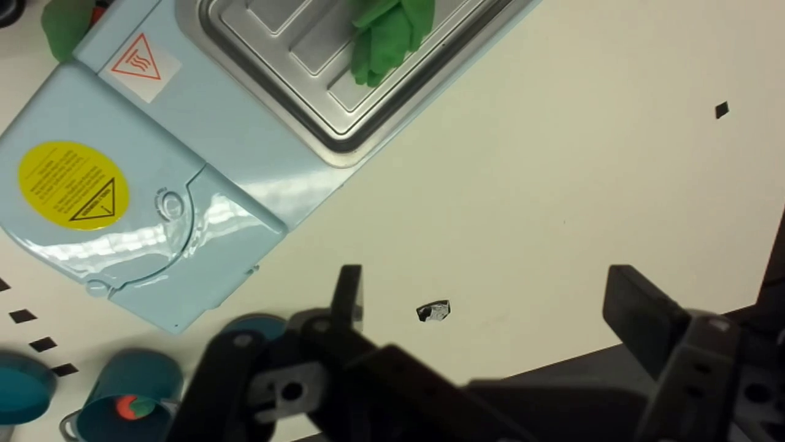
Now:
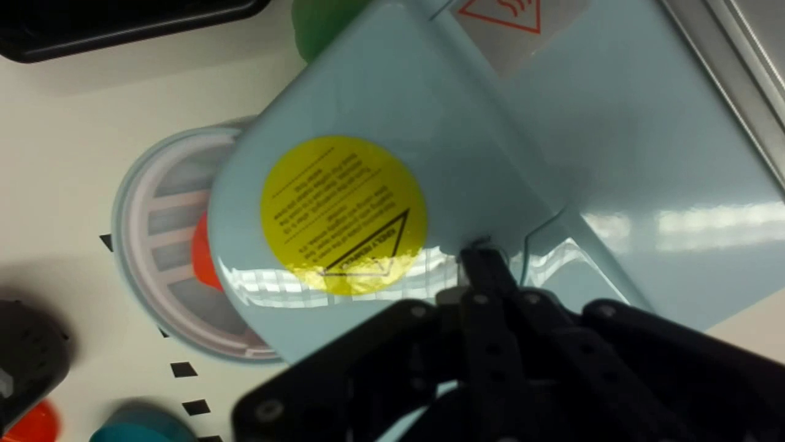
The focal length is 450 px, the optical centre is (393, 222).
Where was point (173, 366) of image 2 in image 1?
[11, 314]
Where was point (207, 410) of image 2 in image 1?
[54, 345]
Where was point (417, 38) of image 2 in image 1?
[89, 87]
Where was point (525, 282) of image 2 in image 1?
[195, 209]
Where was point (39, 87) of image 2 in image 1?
out of view
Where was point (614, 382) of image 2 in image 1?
on the gripper
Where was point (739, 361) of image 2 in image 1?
on the gripper
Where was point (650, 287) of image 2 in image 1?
[266, 203]
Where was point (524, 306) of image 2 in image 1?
on the gripper
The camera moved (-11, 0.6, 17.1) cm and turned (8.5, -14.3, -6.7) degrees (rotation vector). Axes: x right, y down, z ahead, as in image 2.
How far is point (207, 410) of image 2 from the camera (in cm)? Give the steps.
In image 1: (54, 345)
Lens distortion: small
Without the rotation = (54, 345) rotated by (-8.5, 14.3, 6.7) degrees = (181, 366)
Shift in y = 366 − 410 = -44 px
Pixels from centre = 366 − 222 = 144 px
Depth = (focal length × move down − pixels from centre × move ahead) ÷ shift = (450 × 0.6 − 144 × 17.1) ÷ (-44) = (270 − 2462.4) ÷ (-44) = -2192.4 ÷ (-44) = 49.8 cm
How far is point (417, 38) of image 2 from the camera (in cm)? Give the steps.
In image 1: (89, 87)
Lens distortion: small
Without the rotation = (89, 87) rotated by (-8.5, 14.3, 6.7) degrees = (249, 145)
Shift in x = 249 − 417 = -168 px
Pixels from centre = 249 − 393 = -144 px
Depth = (focal length × move right − pixels from centre × move ahead) ÷ shift = (450 × (-11) − (-144) × 17.1) ÷ (-168) = (-4950 − (-2462.4)) ÷ (-168) = -2487.6 ÷ (-168) = 14.8 cm
